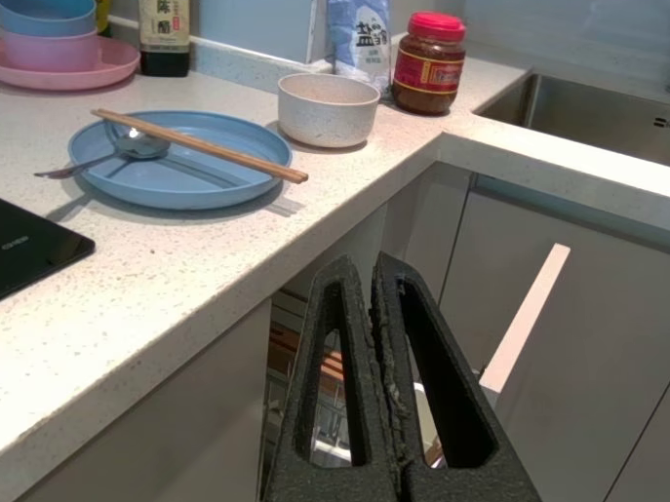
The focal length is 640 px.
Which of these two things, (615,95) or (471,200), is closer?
(471,200)

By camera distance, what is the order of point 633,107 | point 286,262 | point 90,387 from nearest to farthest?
1. point 90,387
2. point 286,262
3. point 633,107

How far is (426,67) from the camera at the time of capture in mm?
817

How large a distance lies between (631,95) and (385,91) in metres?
0.546

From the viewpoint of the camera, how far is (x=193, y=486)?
22.06 inches

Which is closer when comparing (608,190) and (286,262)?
(286,262)

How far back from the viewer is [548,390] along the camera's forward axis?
906 millimetres

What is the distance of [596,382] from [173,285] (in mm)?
659

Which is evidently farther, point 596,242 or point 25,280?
point 596,242

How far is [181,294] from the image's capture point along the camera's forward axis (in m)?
0.421

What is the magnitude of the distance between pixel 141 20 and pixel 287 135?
10.44 inches

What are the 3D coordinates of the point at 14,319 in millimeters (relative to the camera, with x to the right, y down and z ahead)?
(-192, 41, 374)

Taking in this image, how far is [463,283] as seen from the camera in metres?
0.908

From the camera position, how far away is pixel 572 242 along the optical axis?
0.807 metres

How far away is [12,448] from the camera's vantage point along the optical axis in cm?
29.6

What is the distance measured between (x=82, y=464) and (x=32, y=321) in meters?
0.099

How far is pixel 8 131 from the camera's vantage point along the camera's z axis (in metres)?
0.624

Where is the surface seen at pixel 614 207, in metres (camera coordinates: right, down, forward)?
(0.326, -0.049, 0.753)

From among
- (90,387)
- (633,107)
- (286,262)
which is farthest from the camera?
(633,107)

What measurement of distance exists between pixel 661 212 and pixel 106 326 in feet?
2.045

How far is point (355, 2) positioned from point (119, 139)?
38.2cm

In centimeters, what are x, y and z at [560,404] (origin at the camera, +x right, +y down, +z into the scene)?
(32.4, 22.1, 90.6)

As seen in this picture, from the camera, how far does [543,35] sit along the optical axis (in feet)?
4.248
